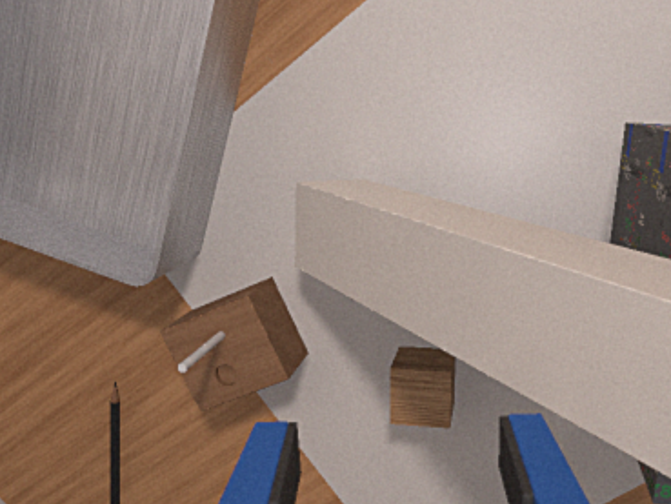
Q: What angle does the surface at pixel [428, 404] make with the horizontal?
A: approx. 0 deg
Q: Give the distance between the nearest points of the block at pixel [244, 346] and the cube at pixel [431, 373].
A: approx. 6 cm
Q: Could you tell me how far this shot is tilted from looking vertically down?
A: approx. 20 deg
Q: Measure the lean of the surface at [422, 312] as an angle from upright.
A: approx. 43 deg
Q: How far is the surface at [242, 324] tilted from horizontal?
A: approx. 0 deg
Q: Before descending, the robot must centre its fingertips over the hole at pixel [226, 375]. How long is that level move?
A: approx. 17 cm
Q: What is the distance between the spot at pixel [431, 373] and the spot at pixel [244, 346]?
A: approx. 11 cm
